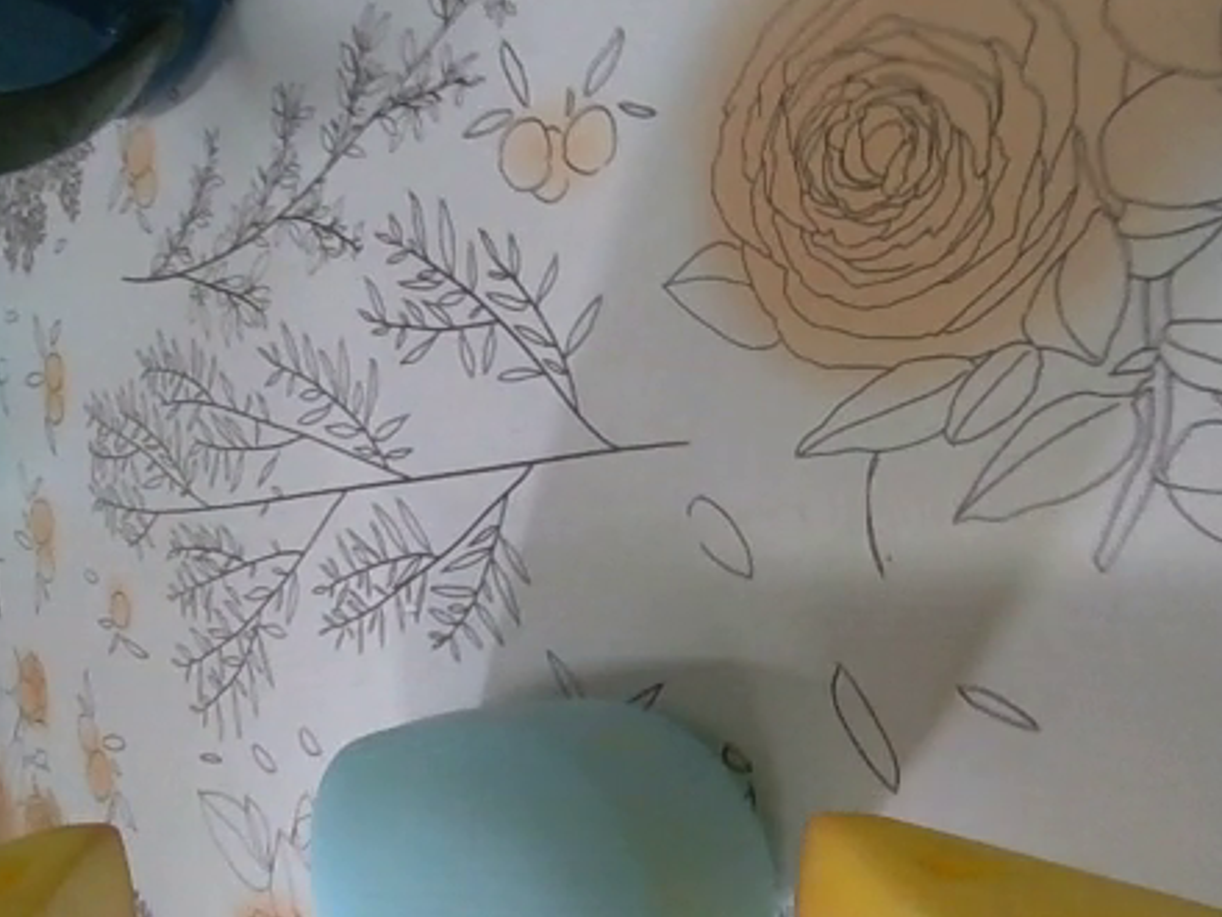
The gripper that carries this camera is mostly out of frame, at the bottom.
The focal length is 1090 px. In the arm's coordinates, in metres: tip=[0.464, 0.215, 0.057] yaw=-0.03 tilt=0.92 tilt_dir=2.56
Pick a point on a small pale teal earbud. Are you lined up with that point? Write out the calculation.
Small pale teal earbud: pixel (545, 890)
Going straight down, the gripper lands at: (597, 825)
Gap right in the image ≈ -0.006 m
Gap up in the image ≈ -0.008 m
Image right, in the arm's axes = (cos(yaw), sin(yaw)) = (cos(-0.03), sin(-0.03)) = (1.000, -0.030)
Image up, in the arm's axes = (-sin(yaw), cos(yaw)) = (0.030, 1.000)
Move = gap right * image right + gap up * image up = -0.006 * (1.000, -0.030) + (-0.008) * (0.030, 1.000) = (-0.006, -0.008) m
Goal = tip + move = (0.464, 0.215) + (-0.006, -0.008) = (0.458, 0.207) m
Length of the move = sqrt((-0.006)^2 + (-0.008)^2) = 0.010 m
Lined up (within 0.02 m)? 0.010 < 0.02, so yes
